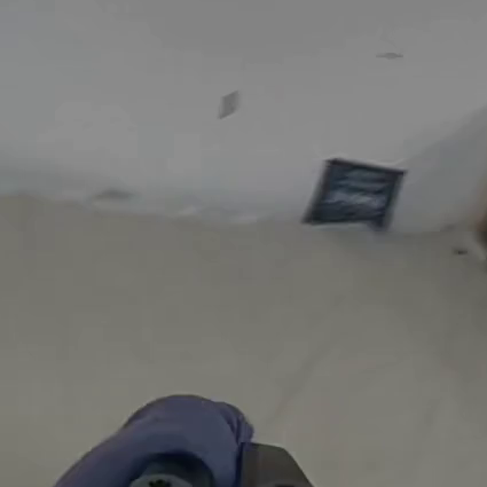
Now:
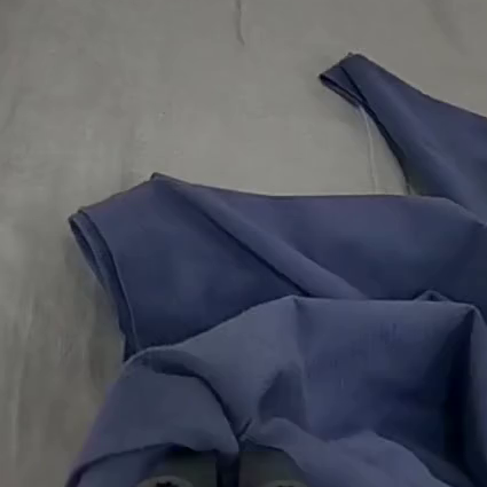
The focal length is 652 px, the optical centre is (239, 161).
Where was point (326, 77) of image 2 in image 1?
out of view
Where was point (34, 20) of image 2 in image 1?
out of view
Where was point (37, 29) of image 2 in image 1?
out of view
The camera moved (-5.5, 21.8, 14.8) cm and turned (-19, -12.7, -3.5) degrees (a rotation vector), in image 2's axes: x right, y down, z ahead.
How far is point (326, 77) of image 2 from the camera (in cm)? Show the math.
Match in image 1: out of view, so can't triangulate
Depth: about 36.2 cm
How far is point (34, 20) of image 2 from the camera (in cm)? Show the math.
Match in image 1: out of view, so can't triangulate
Depth: about 33.8 cm
